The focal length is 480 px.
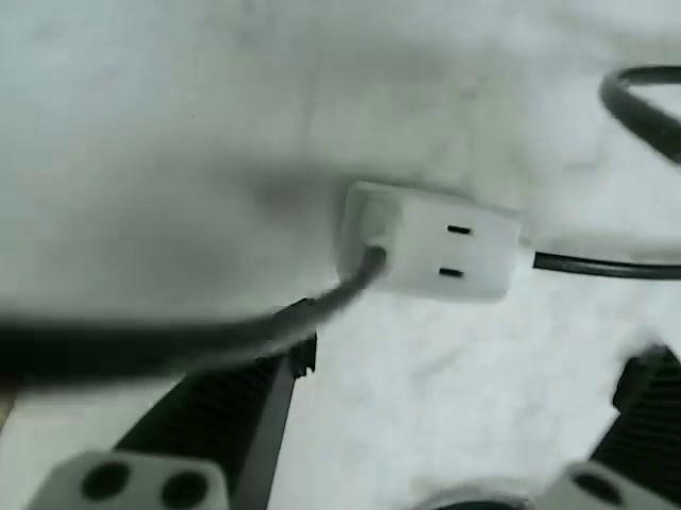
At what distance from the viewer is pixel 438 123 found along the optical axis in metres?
0.150

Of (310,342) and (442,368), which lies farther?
(442,368)

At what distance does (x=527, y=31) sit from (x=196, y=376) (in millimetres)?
136

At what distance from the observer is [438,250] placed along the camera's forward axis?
143 mm

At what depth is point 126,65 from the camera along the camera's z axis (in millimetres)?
142

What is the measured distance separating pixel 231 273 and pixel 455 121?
0.276 feet

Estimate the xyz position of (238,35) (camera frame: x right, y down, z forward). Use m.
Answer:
(-0.028, -0.063, 0.143)

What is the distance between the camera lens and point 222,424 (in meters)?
0.089

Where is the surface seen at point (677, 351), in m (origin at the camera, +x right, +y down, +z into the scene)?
(0.115, 0.035, 0.162)

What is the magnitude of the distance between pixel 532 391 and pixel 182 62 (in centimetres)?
15.2

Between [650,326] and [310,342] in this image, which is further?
[650,326]

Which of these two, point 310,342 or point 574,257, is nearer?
point 310,342

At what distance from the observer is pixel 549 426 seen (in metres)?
0.164

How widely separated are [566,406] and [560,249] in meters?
0.054

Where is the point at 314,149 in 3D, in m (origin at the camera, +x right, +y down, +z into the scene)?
(-0.006, -0.030, 0.148)

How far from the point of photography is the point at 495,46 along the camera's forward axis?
0.486ft

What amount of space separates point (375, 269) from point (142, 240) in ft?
0.235

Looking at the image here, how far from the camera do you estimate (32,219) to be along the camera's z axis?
14.6cm

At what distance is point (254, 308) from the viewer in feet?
0.501

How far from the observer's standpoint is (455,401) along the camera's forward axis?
161 millimetres

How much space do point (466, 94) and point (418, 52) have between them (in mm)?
19
